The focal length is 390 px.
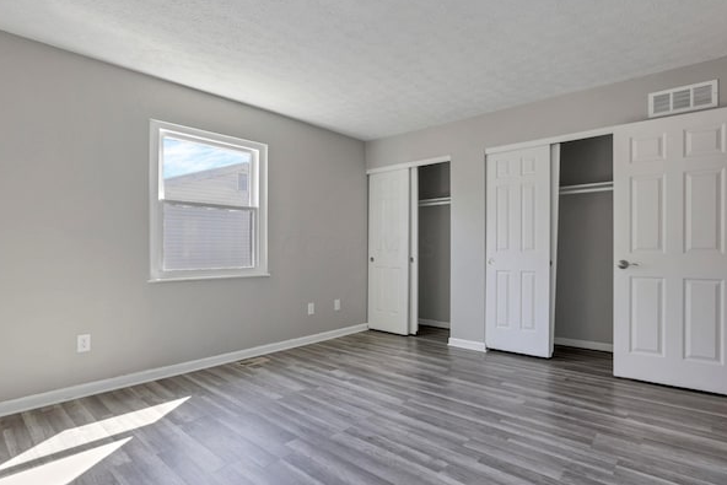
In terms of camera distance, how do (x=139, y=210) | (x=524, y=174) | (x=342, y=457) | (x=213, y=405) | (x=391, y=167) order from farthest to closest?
1. (x=391, y=167)
2. (x=524, y=174)
3. (x=139, y=210)
4. (x=213, y=405)
5. (x=342, y=457)

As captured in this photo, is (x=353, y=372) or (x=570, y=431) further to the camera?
(x=353, y=372)

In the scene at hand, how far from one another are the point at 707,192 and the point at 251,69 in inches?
147

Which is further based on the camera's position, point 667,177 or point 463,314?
point 463,314

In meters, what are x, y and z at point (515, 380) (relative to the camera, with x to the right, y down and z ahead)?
(1.29, 1.17, 3.36)

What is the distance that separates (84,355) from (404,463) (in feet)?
8.29

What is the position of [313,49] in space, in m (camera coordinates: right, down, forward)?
(-0.37, -1.43, 2.93)

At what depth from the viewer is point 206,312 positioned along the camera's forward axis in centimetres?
372

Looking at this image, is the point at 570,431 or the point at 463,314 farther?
the point at 463,314

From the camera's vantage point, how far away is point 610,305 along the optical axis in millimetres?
4349

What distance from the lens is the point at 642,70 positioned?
3.33m

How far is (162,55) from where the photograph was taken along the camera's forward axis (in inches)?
118

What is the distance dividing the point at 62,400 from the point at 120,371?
410 mm

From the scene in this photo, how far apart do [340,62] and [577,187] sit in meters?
2.98

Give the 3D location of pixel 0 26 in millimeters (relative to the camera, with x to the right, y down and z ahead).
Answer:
(-2399, -1427, 2590)

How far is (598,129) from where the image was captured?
12.1 ft

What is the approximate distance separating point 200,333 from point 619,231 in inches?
153

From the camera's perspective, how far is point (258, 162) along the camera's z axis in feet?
13.8

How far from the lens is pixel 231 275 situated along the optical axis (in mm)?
3914

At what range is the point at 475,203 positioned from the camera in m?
4.44

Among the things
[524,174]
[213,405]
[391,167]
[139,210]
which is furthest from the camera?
[391,167]

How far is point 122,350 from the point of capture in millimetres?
3162

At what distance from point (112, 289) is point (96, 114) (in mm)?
1371
